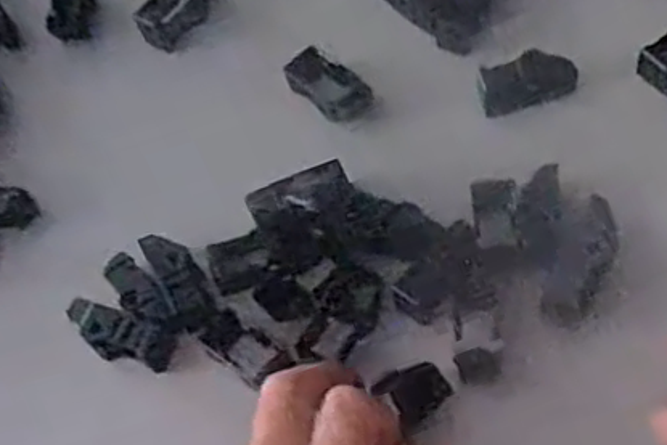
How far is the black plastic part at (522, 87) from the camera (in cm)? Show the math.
Edges: (479, 96), (576, 66)
True size ~ 5.2 cm
Apparent size = sqrt((576 - 479)**2 + (96 - 66)**2) = 102 px
Focal length ~ 930 px
Depth = focal length * true size / apparent size = 930 * 5.2 / 102 = 47.4 cm
